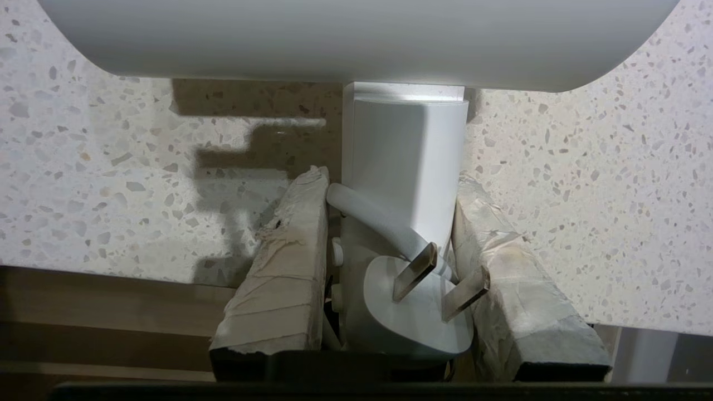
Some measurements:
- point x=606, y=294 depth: 18.9 cm.
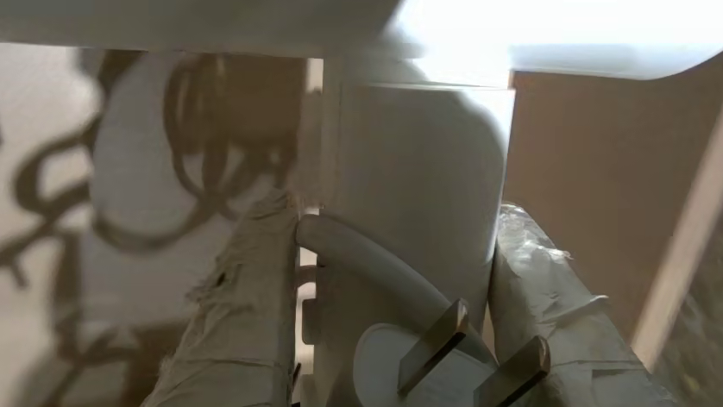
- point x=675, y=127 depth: 20.3 cm.
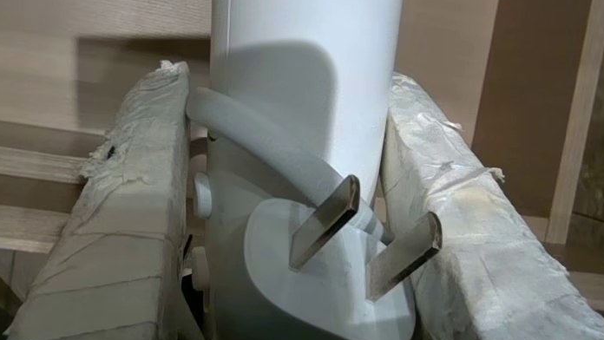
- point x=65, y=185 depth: 33.7 cm.
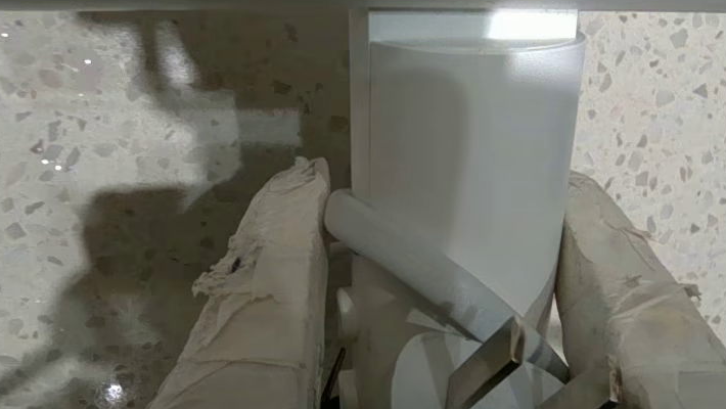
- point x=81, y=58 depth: 14.5 cm.
